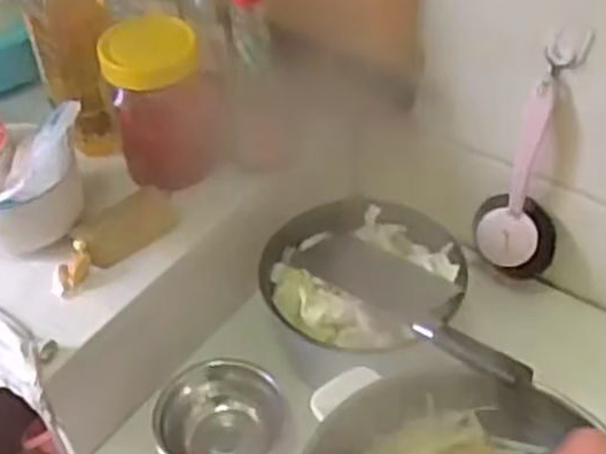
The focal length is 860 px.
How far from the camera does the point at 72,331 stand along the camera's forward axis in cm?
78.5

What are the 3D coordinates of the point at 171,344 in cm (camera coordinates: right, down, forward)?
(-14.2, 12.7, 91.9)

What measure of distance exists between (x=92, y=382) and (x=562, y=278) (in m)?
0.524

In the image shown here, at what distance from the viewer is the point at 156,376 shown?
0.914 m

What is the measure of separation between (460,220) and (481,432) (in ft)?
0.865

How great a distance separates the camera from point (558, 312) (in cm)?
104.0

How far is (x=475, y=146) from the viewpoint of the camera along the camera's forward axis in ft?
3.021

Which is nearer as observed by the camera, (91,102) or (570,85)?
(570,85)

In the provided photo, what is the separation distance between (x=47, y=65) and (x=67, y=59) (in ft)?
0.101

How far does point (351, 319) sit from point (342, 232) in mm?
132

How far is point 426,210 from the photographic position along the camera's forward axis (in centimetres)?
98.8

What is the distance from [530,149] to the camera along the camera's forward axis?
87.5 centimetres

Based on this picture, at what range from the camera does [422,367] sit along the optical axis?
790 mm

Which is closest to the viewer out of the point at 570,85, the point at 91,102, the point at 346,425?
the point at 346,425

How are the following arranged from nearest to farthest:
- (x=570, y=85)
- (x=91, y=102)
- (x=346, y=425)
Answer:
1. (x=346, y=425)
2. (x=570, y=85)
3. (x=91, y=102)

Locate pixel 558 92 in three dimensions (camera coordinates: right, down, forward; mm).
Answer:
(243, -128, 831)

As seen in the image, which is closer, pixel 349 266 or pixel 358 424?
pixel 358 424

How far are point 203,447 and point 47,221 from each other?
273 mm

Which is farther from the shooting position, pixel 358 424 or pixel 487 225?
pixel 487 225

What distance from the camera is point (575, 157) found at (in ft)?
2.859

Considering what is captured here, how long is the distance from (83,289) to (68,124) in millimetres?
156

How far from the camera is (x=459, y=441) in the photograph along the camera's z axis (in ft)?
2.537

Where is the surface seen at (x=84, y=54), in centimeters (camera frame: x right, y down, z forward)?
(-22.6, -17.8, 88.6)
